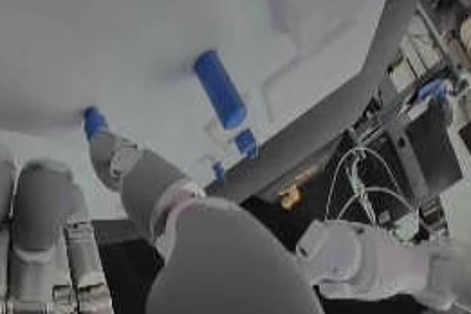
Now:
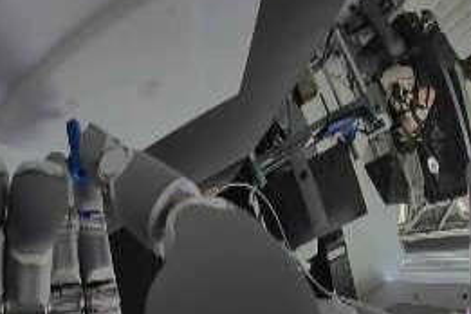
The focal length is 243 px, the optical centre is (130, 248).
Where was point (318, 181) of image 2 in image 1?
[415, 148]
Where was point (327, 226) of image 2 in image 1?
[427, 194]
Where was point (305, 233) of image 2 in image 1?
[408, 202]
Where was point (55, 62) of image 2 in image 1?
[304, 55]
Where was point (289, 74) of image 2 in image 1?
[388, 53]
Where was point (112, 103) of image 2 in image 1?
[310, 79]
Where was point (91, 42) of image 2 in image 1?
[319, 47]
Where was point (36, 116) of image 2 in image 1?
[284, 82]
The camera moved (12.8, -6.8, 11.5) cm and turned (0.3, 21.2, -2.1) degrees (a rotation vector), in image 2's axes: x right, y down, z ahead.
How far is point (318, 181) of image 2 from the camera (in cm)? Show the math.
Match in image 1: (415, 148)
Lens distortion: too large to triangulate
Estimated depth ≈ 94.5 cm
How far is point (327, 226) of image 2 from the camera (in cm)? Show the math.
Match in image 1: (427, 194)
Lens distortion: too large to triangulate
Estimated depth ≈ 94.6 cm
